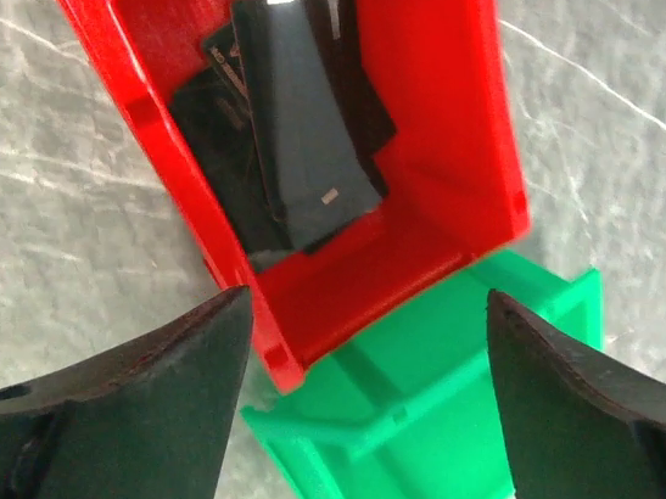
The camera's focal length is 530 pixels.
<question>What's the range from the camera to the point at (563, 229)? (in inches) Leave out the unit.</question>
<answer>13.7</answer>
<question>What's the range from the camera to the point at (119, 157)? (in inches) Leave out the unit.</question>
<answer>8.3</answer>
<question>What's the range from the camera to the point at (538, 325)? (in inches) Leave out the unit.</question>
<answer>4.3</answer>
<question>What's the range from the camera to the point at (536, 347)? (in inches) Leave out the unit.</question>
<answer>3.8</answer>
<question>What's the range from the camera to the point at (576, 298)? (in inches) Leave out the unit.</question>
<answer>9.8</answer>
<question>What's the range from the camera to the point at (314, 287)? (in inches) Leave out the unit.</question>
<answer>10.1</answer>
